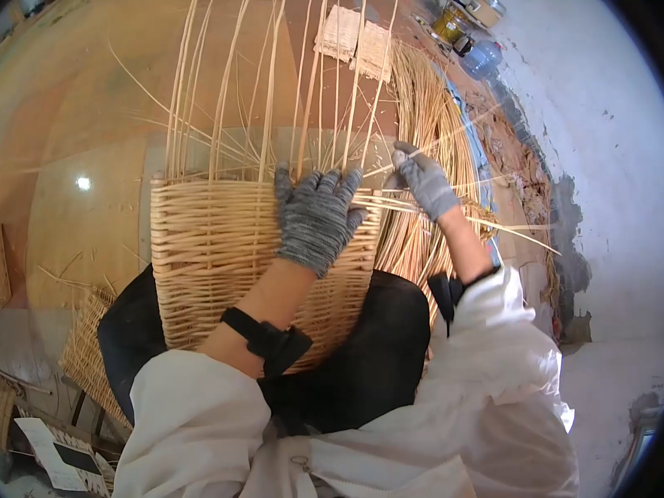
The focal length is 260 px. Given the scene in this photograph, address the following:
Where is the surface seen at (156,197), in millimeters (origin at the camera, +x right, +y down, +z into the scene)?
(-198, -61, 237)

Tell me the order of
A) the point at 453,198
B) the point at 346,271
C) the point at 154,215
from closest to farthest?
the point at 154,215, the point at 453,198, the point at 346,271

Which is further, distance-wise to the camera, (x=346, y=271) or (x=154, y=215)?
(x=346, y=271)

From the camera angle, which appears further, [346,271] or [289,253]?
[346,271]

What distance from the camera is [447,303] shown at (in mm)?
312

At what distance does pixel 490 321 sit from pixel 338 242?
8.26 inches

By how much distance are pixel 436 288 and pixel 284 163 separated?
0.253 meters

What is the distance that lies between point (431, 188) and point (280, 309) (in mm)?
240

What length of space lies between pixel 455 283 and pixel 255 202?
0.282m

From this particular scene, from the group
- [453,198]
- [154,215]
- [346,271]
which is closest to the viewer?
[154,215]

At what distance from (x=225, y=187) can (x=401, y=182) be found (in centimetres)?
26.1

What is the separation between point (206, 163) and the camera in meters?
0.702

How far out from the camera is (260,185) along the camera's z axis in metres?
0.295

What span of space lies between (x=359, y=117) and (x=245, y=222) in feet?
2.797

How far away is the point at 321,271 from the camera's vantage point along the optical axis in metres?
0.285

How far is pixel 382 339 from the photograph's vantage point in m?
0.352

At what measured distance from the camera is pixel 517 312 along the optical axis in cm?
24.7

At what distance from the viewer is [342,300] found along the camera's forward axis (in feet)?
1.293

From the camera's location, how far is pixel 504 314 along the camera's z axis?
249 mm

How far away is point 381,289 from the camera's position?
1.263 feet

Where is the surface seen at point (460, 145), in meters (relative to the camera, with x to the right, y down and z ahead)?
(0.579, -0.455, 0.964)

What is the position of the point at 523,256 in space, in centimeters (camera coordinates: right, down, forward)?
(111.1, 3.4, 117.0)
